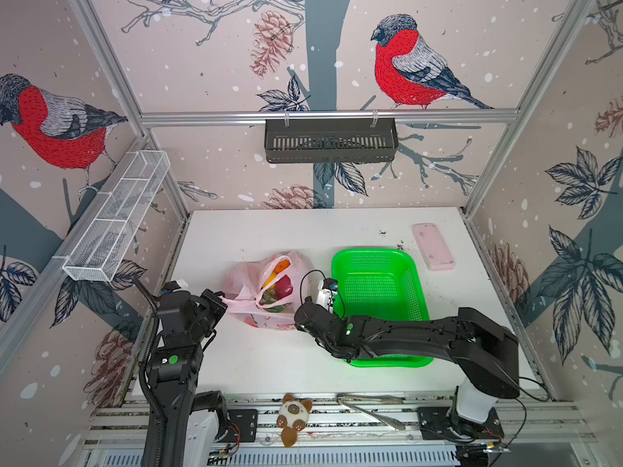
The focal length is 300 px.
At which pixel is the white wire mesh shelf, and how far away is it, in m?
(110, 226), 0.779 m
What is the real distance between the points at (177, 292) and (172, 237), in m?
0.696
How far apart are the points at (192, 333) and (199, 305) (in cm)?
8.9
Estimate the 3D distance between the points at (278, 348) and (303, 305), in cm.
28.9
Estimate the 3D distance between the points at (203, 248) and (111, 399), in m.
0.527
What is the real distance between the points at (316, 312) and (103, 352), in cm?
62.0
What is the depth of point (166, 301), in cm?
57.5
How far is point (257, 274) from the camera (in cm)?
94.2
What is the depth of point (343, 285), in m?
1.016
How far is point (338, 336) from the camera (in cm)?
64.1
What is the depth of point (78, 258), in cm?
67.5
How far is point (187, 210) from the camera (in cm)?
128.1
